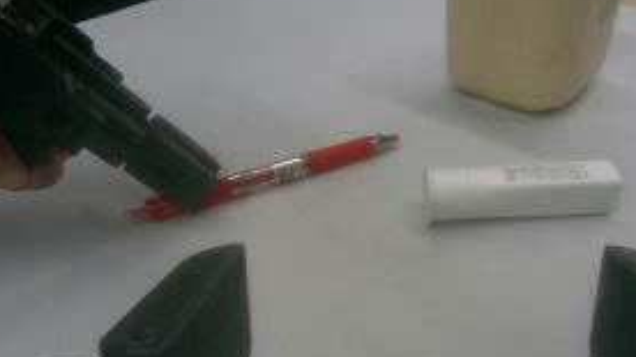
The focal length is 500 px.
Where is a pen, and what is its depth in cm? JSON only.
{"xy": [356, 150], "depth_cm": 27.8}
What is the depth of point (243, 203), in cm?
26.2
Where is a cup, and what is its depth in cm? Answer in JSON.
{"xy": [528, 10], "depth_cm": 26.0}
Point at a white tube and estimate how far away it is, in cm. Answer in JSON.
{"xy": [535, 187], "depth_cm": 22.7}
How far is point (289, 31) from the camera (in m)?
0.42
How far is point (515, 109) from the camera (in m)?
0.31
